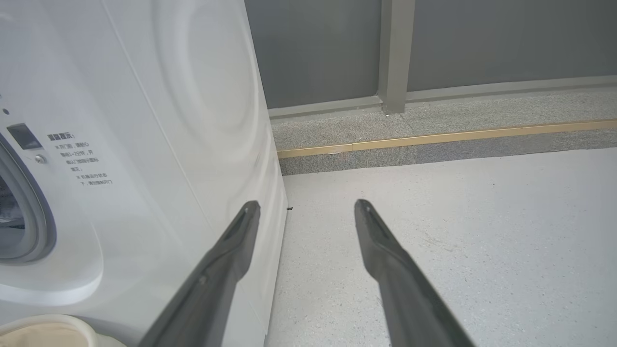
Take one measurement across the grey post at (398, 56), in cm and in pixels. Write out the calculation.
Actual size ≈ 10.8 cm
Edges: (380, 56), (409, 57)
Size in pixels = sqrt((409 - 380)^2 + (57 - 56)^2) = 29 px
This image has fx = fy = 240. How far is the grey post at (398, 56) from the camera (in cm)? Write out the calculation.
Distance from the camera = focal length * actual size / size in pixels = 240 * 10.8 / 29 = 89.4 cm
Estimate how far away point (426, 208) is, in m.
0.698
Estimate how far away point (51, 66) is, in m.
0.138
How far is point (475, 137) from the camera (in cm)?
82.5
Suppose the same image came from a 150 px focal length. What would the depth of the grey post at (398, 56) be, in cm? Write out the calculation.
Distance from the camera = focal length * actual size / size in pixels = 150 * 10.8 / 29 = 55.9 cm
